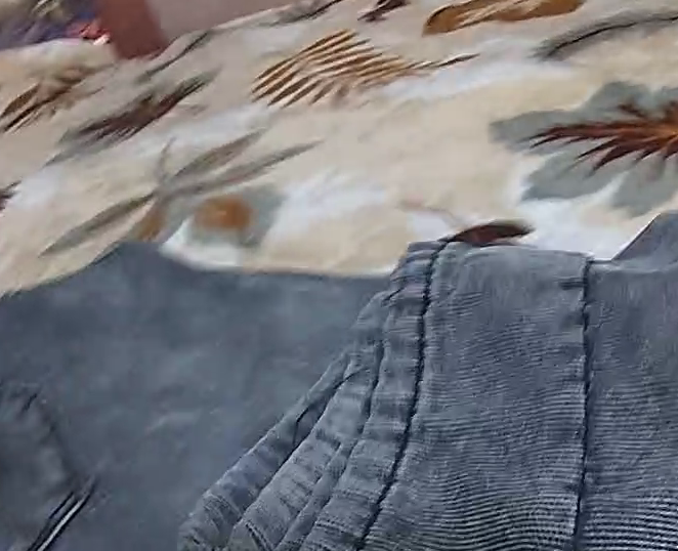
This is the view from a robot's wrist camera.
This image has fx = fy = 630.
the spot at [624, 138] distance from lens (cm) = 31.1
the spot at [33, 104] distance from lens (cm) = 63.5
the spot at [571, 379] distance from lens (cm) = 14.4
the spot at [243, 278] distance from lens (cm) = 25.6
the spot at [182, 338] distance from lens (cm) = 23.6
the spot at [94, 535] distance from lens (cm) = 17.4
